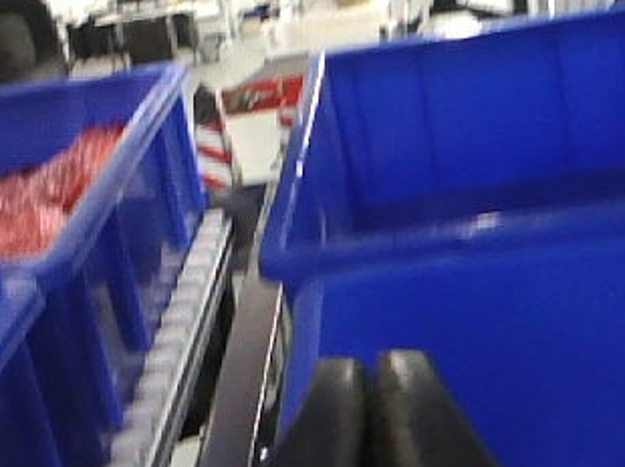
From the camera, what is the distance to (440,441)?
0.313 feet

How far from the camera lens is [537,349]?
1.803 feet

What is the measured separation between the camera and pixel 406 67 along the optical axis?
0.95 metres

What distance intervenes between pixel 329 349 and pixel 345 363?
42.1 cm

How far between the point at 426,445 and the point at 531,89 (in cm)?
90.1

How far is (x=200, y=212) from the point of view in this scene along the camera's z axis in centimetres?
109.4

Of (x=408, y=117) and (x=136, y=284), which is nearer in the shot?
(x=136, y=284)

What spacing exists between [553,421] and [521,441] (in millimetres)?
22

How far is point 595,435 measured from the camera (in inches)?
22.45

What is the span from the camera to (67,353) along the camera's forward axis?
678 millimetres

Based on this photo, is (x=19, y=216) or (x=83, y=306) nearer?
(x=83, y=306)

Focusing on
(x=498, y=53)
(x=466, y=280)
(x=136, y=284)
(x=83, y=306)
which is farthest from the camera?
(x=498, y=53)

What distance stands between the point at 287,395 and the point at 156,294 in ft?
1.57

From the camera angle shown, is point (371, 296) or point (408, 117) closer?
point (371, 296)

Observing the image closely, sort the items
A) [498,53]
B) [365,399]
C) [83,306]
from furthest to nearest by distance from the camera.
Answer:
[498,53]
[83,306]
[365,399]

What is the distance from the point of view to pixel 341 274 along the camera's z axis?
0.54m

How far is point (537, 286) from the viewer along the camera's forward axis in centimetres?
53.5

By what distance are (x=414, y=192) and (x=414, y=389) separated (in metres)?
0.91

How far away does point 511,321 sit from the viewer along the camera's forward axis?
0.54 m

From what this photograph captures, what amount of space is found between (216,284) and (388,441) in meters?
0.90

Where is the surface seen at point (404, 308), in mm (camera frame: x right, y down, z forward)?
(50, 42, 544)

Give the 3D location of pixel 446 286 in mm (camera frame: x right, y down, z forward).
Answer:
(73, 29, 538)

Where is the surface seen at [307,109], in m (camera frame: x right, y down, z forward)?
(-0.004, -0.103, 0.822)
